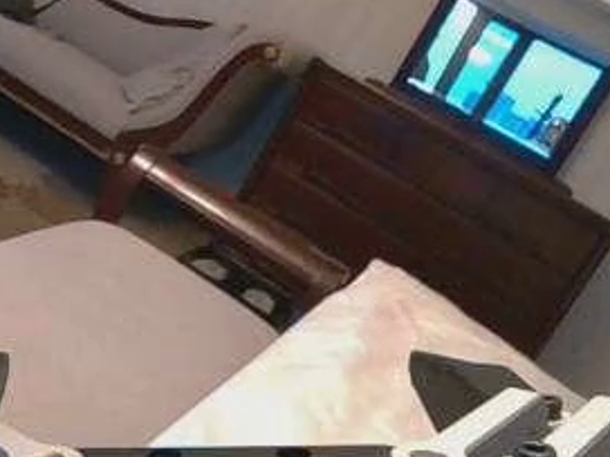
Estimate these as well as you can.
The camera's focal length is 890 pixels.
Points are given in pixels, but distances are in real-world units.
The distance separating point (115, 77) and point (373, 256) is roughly 119.5 cm.
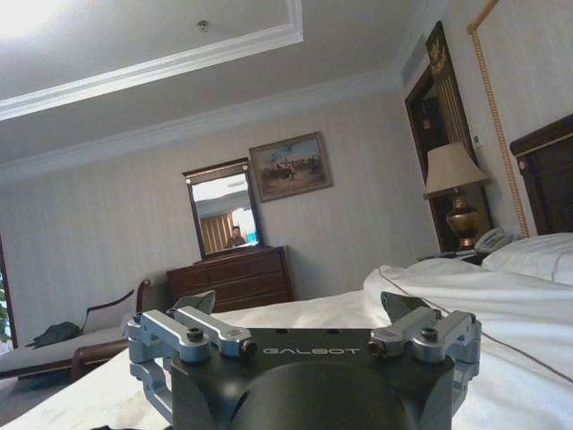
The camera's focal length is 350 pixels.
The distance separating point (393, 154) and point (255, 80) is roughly 158.5 cm.
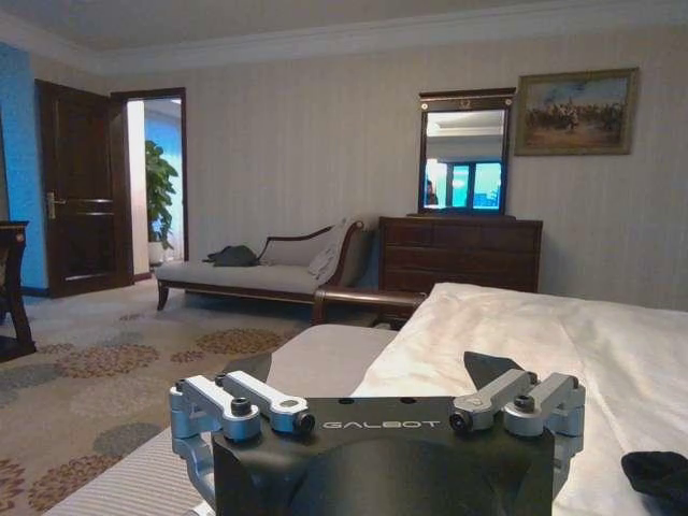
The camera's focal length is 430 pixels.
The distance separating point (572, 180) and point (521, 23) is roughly 124.4 cm.
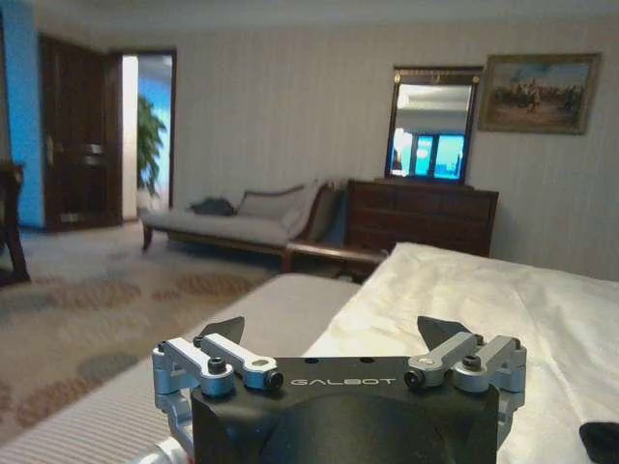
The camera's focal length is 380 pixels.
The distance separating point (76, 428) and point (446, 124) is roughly 327.8 cm.
